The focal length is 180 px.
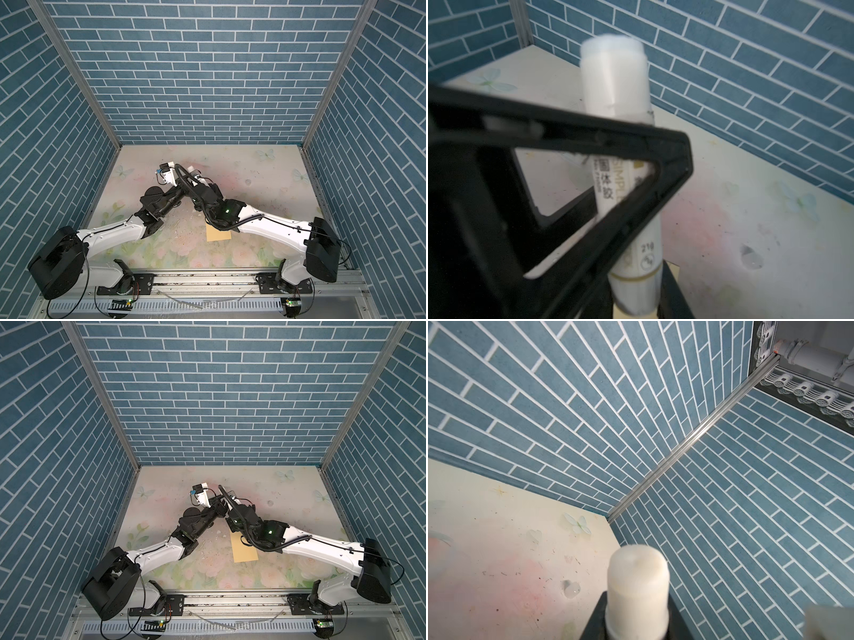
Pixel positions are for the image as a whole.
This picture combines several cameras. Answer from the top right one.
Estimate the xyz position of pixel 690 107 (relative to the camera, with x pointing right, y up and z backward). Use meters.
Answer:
(0.149, 0.144, -0.559)

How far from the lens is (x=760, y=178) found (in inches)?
19.31

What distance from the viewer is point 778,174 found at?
51.7cm

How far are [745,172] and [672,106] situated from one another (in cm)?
27.1

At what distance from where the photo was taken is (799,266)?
0.37 meters

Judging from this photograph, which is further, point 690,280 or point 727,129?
point 727,129

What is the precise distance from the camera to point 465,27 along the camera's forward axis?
18.23 inches

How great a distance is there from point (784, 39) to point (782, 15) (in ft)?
0.14

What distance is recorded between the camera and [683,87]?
1.729 ft

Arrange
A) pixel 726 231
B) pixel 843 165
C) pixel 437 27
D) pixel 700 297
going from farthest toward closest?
1. pixel 843 165
2. pixel 437 27
3. pixel 726 231
4. pixel 700 297

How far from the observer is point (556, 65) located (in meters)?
0.56

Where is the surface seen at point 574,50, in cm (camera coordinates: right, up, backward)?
(-21.6, 33.2, -59.1)

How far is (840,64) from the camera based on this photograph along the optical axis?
0.38 m

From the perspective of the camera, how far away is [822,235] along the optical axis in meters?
0.43

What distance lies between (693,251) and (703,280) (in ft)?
0.14

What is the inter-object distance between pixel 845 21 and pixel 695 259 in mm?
470

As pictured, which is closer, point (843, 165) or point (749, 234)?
point (749, 234)
